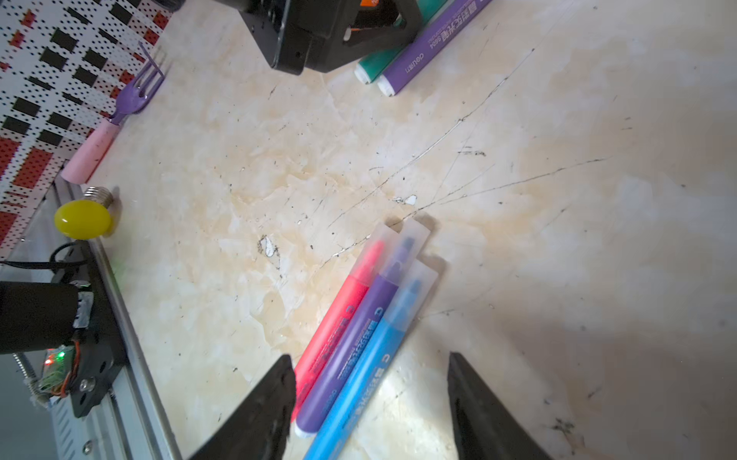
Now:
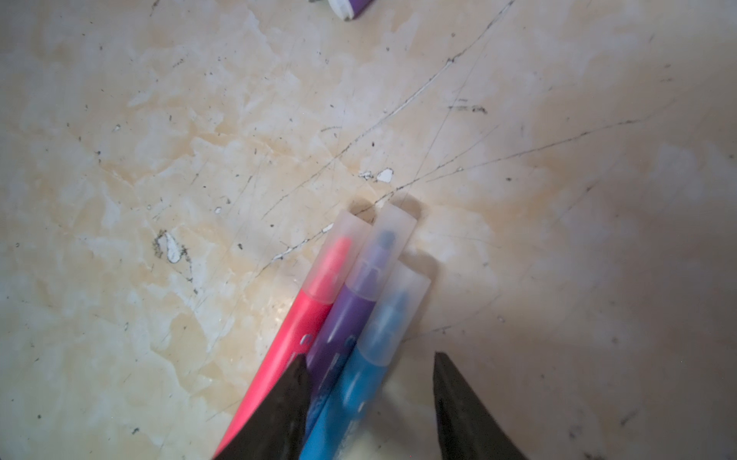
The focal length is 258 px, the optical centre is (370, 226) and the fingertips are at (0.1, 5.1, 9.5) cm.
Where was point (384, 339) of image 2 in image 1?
[402, 311]
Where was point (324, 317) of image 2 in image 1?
[362, 295]
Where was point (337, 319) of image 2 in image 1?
[371, 297]
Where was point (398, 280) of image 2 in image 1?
[414, 271]
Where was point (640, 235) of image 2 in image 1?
[605, 246]
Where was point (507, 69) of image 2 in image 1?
[501, 124]
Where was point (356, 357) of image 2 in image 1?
[383, 323]
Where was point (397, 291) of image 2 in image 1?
[413, 279]
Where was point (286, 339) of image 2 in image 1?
[337, 309]
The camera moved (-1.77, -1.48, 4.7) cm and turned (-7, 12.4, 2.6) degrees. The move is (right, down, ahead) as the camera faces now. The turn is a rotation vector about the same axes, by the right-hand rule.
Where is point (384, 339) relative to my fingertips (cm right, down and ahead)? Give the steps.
In image 1: (402, 311)
Lens distortion: small
With the camera's turn undone = (402, 311) rotated by (7, -12.4, -2.6) degrees = (349, 277)
Disparity in y = 277 − 339 = -62 px
Pixels from centre = 277 − 226 = 51 px
Depth = (focal length × move down − pixels from centre × move ahead) / disparity = (258 × (-1.48) − 51 × 4.7) / (-62) = (-381.84 − 239.7) / (-62) = -621.54 / (-62) = 10.0 cm
Right of the camera ≈ 0.5 cm
Down from the camera ≈ 4.1 cm
Offset = (right, down, depth) − fingertips = (0.5, 4.1, 10.0) − (0.1, 5.1, 9.5) = (0.4, -1.0, 0.5) cm
Would closing now pinch that exact spot? maybe
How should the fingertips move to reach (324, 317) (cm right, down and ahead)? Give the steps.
In image 1: (362, 295)
Lens distortion: small
With the camera's turn undone = (362, 295) rotated by (7, -12.4, -2.6) degrees = (308, 265)
Disparity in y = 265 − 317 = -52 px
Pixels from centre = 265 − 226 = 39 px
Depth = (focal length × move down − pixels from centre × move ahead) / disparity = (258 × (-1.48) − 39 × 4.7) / (-52) = (-381.84 − 183.3) / (-52) = -565.14 / (-52) = 10.9 cm
Right of the camera ≈ -2.0 cm
Down from the camera ≈ 3.6 cm
Offset = (right, down, depth) − fingertips = (-2.0, 3.6, 10.9) − (0.1, 5.1, 9.5) = (-2.1, -1.5, 1.4) cm
Would closing now pinch that exact spot? no
